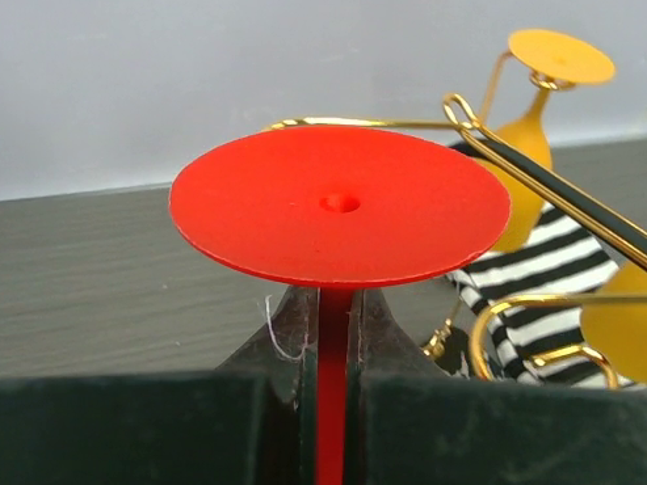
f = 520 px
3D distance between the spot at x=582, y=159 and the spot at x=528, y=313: 0.33 m
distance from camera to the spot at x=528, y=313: 0.54 m
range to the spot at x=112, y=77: 0.55 m
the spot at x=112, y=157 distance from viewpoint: 0.63 m
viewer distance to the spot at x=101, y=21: 0.51 m
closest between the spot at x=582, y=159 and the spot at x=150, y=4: the spot at x=150, y=4
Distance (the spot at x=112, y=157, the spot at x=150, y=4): 0.20 m
